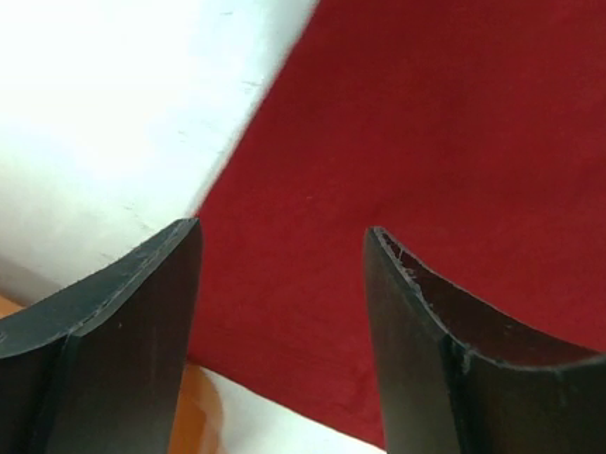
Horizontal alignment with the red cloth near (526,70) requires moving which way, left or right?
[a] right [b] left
a
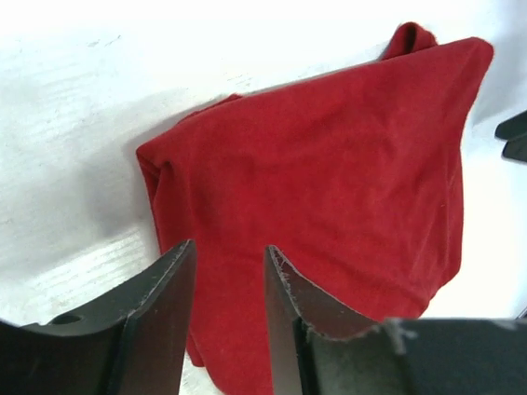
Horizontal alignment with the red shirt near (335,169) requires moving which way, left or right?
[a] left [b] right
b
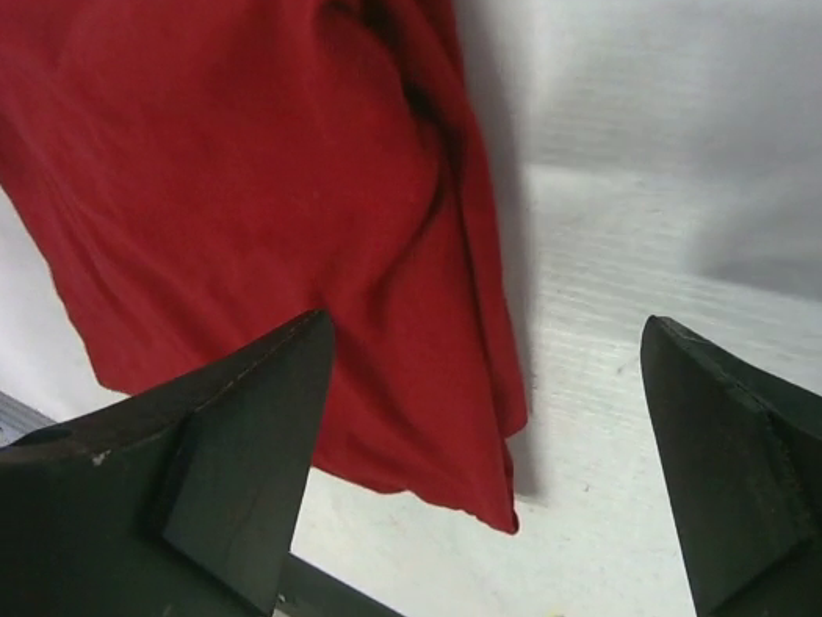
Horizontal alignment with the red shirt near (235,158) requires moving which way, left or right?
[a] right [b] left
b
